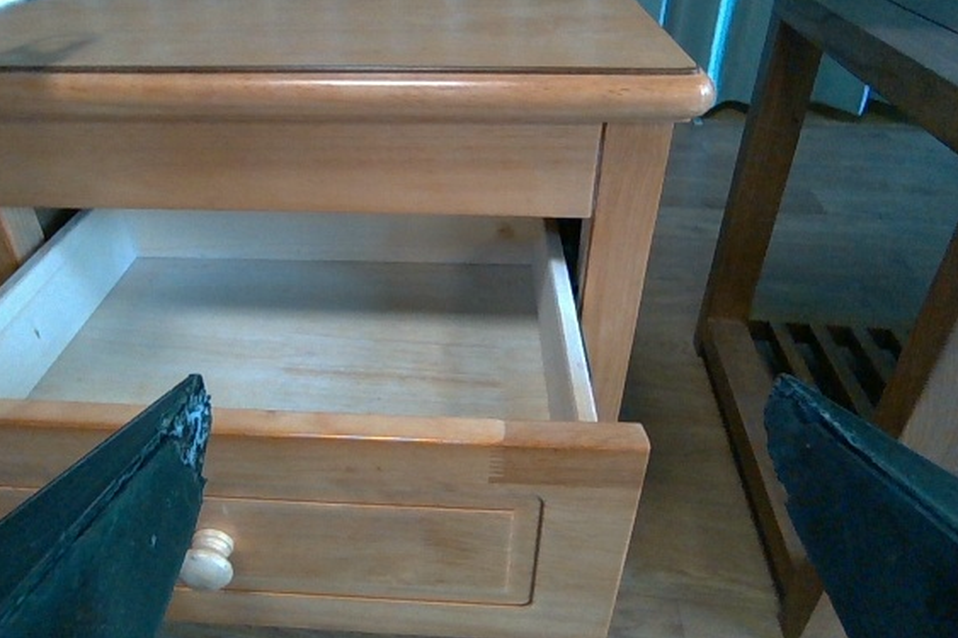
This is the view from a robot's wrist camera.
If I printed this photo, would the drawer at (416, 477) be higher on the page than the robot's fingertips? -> no
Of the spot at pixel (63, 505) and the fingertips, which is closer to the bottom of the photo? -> the spot at pixel (63, 505)
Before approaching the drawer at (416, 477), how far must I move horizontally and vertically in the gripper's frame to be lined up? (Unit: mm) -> left by 10 millimetres, down by 149 millimetres
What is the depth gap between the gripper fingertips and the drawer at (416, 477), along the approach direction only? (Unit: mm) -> 112 millimetres
